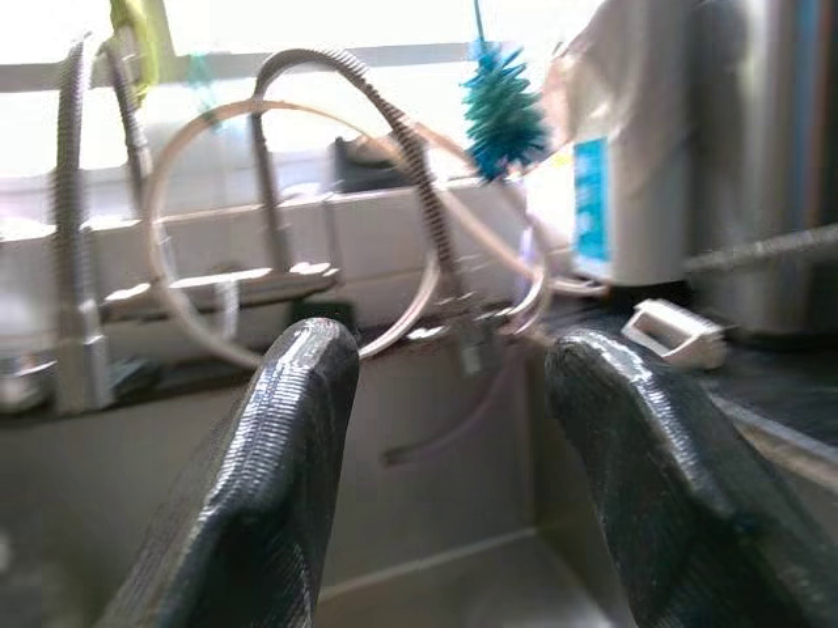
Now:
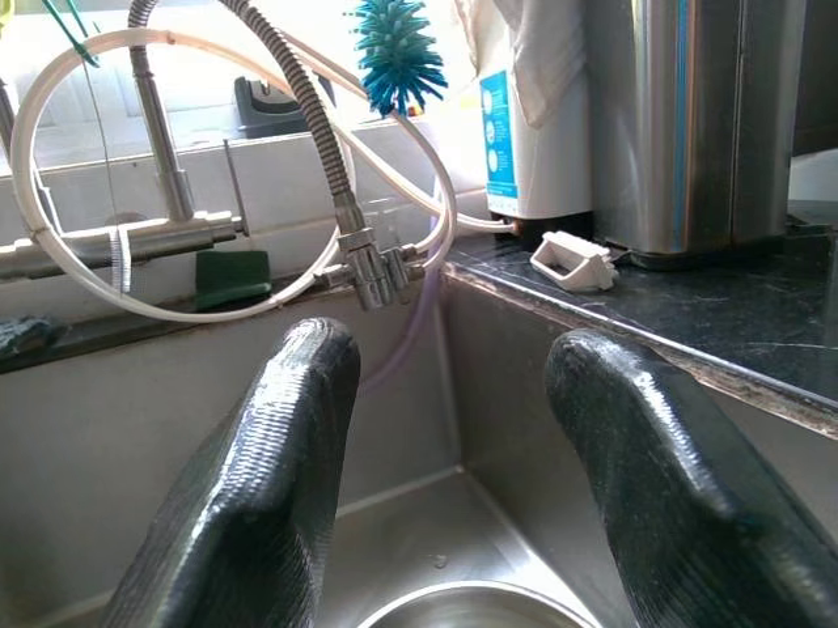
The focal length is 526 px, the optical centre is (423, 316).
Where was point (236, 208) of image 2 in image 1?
[334, 260]
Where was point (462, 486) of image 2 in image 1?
[534, 548]
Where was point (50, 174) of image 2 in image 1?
[172, 227]
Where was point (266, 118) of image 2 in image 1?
[362, 175]
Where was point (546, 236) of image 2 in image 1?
[643, 304]
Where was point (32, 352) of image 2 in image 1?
[140, 391]
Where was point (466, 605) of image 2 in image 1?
out of view
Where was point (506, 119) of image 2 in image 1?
[601, 183]
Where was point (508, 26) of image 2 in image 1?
[612, 94]
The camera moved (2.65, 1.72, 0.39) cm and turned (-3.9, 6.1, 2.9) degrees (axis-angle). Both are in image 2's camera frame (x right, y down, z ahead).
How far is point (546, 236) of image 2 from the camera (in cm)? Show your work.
In image 1: (643, 304)
Lens distortion: small
With the camera's turn undone = (643, 304) rotated by (3.9, -6.1, -2.9) degrees = (579, 260)
Parallax in x = 579 - 546 = 33 px
Pixels from centre = 579 - 423 = 156 px
Depth = (focal length * move right - pixels from centre * move ahead) / parallax = (526 * 2.65 - 156 * 0.39) / 33 = (1393.9 - 60.84) / 33 = 1333.06 / 33 = 40.4 cm
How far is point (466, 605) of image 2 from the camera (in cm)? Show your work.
In image 1: out of view, so can't triangulate
Estimated depth ~ 37.8 cm
